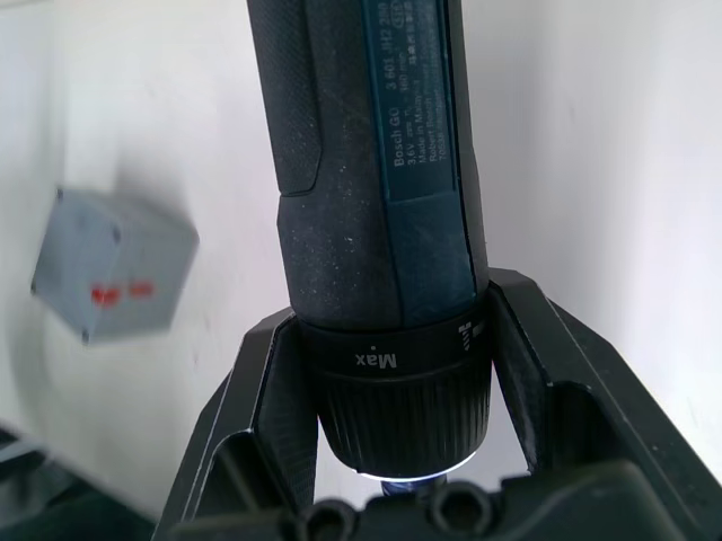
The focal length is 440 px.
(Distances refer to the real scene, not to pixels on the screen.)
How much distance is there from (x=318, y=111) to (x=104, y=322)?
23.0 cm

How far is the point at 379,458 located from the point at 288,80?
0.067m

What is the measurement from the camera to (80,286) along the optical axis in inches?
9.45

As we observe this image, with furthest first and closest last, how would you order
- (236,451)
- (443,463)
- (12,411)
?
1. (12,411)
2. (443,463)
3. (236,451)

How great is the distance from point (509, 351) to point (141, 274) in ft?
0.777

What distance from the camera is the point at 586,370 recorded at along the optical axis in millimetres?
61

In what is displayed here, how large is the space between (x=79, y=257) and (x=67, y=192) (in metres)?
0.038

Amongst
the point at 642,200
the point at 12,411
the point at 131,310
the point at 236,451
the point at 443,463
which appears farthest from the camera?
the point at 12,411

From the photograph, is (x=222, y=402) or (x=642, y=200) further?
(x=642, y=200)

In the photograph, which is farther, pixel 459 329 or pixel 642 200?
pixel 642 200

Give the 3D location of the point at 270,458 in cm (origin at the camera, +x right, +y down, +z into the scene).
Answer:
(-1.3, 2.7, 6.2)

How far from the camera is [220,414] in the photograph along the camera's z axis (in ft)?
0.211

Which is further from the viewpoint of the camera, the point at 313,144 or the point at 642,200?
the point at 642,200

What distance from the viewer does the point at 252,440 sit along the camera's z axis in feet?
0.199

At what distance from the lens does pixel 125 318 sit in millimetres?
257

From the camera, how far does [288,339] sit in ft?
0.262

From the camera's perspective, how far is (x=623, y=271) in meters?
0.182

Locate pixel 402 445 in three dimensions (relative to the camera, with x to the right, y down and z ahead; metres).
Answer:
(0.007, 0.032, 0.080)

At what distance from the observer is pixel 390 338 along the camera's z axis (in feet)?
0.237

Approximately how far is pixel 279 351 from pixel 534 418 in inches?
1.63

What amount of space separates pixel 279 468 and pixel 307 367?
0.022m

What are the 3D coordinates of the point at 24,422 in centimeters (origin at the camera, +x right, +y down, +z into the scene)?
(-27.0, 12.4, 34.9)

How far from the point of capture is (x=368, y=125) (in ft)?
0.213
